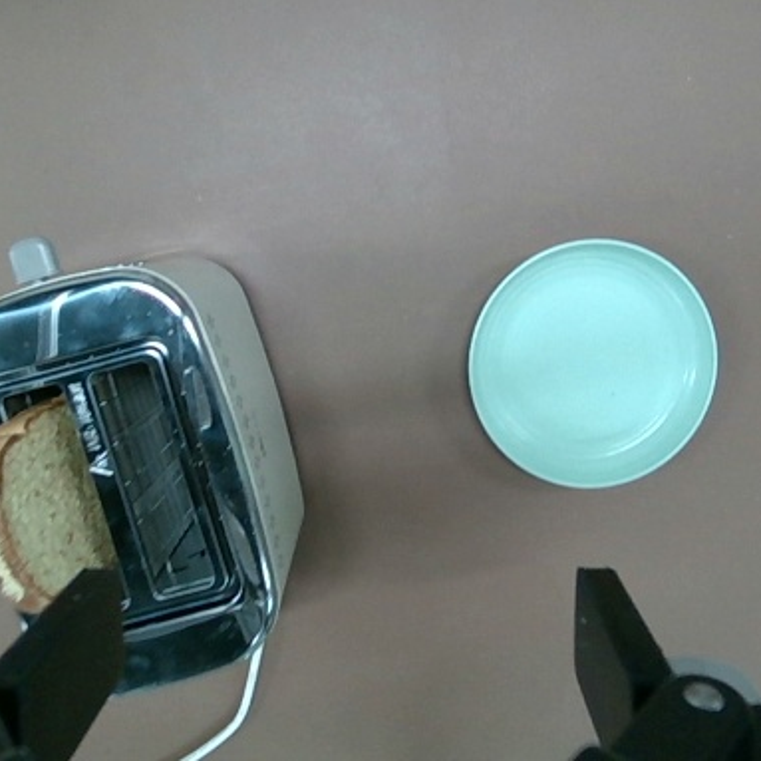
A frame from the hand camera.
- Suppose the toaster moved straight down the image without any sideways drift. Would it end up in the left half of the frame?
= yes
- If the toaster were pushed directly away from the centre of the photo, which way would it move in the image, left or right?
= left
